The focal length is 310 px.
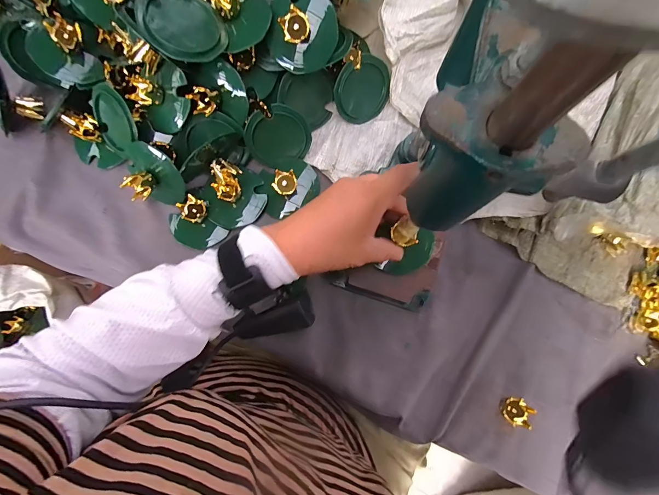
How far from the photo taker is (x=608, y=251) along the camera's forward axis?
38.5 cm

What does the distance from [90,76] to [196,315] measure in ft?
1.209

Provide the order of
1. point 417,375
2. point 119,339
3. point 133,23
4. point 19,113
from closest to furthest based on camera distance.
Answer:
point 119,339 → point 133,23 → point 417,375 → point 19,113

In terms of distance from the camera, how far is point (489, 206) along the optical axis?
361 mm

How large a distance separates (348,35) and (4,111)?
407mm

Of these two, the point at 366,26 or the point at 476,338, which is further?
the point at 366,26

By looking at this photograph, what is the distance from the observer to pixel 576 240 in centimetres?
38.7

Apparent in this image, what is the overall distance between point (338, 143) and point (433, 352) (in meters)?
0.274

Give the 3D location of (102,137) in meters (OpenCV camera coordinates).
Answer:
(-0.274, -0.132, 0.375)

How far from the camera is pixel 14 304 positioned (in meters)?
0.459

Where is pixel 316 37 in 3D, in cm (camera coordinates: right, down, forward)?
(-1.6, -25.5, 37.8)

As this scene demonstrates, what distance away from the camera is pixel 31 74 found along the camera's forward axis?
38.3cm

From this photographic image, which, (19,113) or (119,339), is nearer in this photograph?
(119,339)

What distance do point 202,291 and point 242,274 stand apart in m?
0.033

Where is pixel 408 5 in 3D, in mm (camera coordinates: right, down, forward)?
(96, -294, 378)

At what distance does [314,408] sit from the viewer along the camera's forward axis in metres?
0.364

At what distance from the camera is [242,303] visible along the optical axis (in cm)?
25.9

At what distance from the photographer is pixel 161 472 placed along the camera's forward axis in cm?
18.7

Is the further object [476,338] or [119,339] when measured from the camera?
[476,338]

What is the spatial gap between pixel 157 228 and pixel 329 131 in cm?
24.2

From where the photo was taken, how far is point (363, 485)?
0.844ft

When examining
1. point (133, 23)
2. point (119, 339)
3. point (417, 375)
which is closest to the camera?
point (119, 339)

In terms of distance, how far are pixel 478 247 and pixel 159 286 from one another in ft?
1.132
